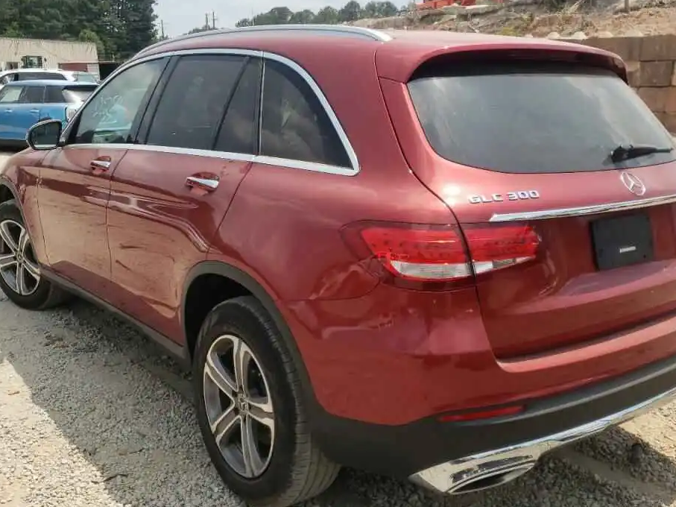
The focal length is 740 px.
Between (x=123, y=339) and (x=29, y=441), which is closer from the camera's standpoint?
(x=29, y=441)

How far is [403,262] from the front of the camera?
2184 millimetres

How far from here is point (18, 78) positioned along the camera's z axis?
21.2 metres

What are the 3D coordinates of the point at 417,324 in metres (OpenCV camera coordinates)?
(0.24, 0.21, 2.17)

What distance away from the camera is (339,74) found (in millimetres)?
2661

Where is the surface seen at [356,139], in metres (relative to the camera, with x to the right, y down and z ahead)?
(0.06, -0.38, 2.50)

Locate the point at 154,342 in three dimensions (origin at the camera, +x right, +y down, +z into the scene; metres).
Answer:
(-0.91, 0.44, 3.65)

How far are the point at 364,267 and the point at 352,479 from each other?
1259mm

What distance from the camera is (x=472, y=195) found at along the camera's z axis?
2243mm

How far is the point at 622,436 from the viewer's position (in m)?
3.42

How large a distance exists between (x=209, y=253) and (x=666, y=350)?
1.74 metres

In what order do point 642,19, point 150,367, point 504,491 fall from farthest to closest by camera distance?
point 642,19 → point 150,367 → point 504,491

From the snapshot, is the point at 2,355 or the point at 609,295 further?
the point at 2,355

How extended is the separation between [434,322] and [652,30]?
17.7 meters

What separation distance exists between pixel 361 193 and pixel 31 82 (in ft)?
50.9

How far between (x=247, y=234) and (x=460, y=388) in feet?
3.24

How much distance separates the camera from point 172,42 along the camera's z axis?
3.90 m

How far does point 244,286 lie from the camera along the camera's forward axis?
2.71m

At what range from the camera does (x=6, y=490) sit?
3.06 m

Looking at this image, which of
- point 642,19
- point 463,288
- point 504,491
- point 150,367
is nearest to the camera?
point 463,288

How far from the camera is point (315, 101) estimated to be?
8.93 feet

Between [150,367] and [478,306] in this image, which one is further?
[150,367]

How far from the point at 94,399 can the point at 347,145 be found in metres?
2.22
